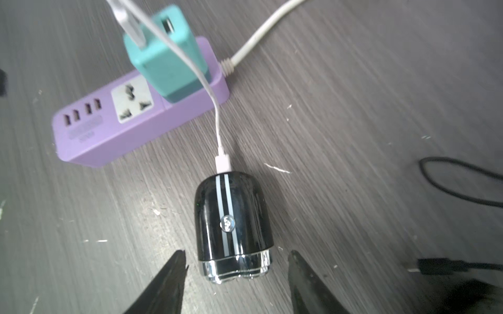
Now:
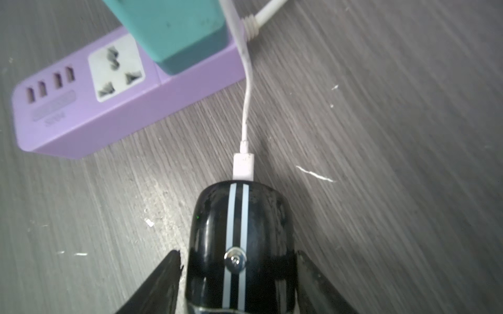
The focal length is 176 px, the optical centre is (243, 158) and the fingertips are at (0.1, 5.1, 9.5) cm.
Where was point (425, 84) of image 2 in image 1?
[349, 103]
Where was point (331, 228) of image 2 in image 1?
[289, 206]
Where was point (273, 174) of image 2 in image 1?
[247, 170]
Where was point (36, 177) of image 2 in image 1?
[63, 183]
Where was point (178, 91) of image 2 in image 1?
[177, 113]
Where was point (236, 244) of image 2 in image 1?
[226, 213]
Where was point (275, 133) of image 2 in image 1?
[248, 140]
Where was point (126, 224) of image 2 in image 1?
[138, 214]
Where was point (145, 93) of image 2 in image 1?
[154, 116]
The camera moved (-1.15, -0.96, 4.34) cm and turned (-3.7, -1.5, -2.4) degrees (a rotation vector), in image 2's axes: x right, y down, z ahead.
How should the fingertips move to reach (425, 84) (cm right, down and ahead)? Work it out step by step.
Match in image 1: (349, 103)
Lens distortion: small
Corrected for the turn = (349, 103) rotated by (3.7, 1.5, 2.4) degrees = (360, 94)
Shift in x = 360 - 425 = -65 px
Pixels from centre = 360 - 243 = 117 px
Depth = (focal length * move right - pixels from centre * move ahead) / shift = (176 * (-1.15) - 117 * 4.34) / (-65) = (-202.4 - 507.78) / (-65) = -710.18 / (-65) = 10.9 cm
Right of the camera: about 11.3 cm
Down from the camera: about -4.2 cm
Offset = (right, down, depth) - fingertips = (11.3, -4.2, 10.9) - (0.1, 5.1, 9.5) = (11.2, -9.3, 1.4) cm
Between the fingers? no
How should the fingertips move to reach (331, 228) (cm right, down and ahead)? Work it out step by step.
Match in image 1: (289, 206)
Lens distortion: small
Corrected for the turn = (289, 206) rotated by (3.7, 1.5, 2.4) degrees = (291, 196)
Shift in x = 291 - 331 = -40 px
Pixels from centre = 291 - 243 = 48 px
Depth = (focal length * move right - pixels from centre * move ahead) / shift = (176 * (-1.15) - 48 * 4.34) / (-40) = (-202.4 - 208.32) / (-40) = -410.72 / (-40) = 10.3 cm
Right of the camera: about 5.2 cm
Down from the camera: about 3.8 cm
Offset = (right, down, depth) - fingertips = (5.2, 3.8, 10.3) - (0.1, 5.1, 9.5) = (5.1, -1.3, 0.8) cm
Between the fingers? no
